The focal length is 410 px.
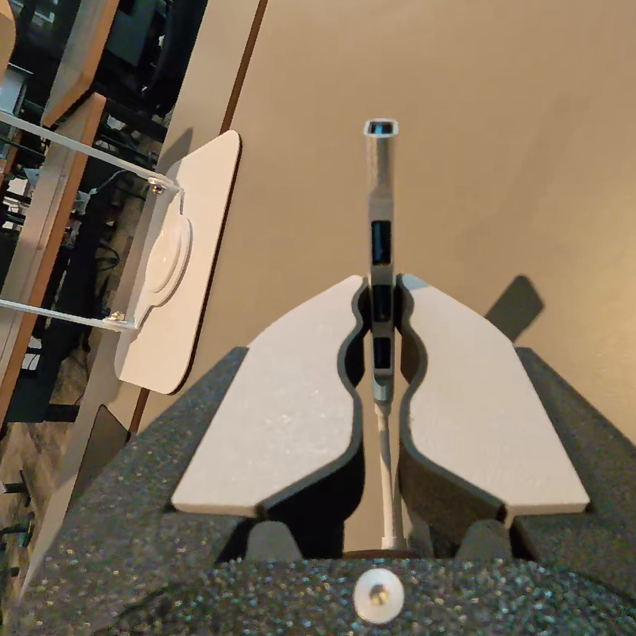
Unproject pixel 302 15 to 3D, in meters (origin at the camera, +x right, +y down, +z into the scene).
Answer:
(-0.008, -0.238, 0.330)

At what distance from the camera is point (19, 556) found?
3.575 metres

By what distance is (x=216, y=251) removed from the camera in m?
0.345

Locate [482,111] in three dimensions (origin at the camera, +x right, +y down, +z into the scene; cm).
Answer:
(7.4, -9.1, 17.3)

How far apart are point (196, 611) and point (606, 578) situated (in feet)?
0.168

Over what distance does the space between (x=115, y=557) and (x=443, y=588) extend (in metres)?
0.044

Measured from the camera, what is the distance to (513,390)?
0.077 meters

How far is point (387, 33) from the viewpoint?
0.240 m

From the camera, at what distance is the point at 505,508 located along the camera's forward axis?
58 millimetres

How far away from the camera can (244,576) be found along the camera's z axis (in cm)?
5.3

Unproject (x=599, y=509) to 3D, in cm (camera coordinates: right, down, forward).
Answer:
(4.2, 2.9, 5.6)

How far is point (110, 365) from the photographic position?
0.475 metres

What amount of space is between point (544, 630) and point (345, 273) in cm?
18.7

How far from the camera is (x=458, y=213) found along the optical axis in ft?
0.560

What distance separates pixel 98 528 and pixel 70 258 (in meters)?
1.735

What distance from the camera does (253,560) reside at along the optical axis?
0.190 feet

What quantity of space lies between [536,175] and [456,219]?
36 mm
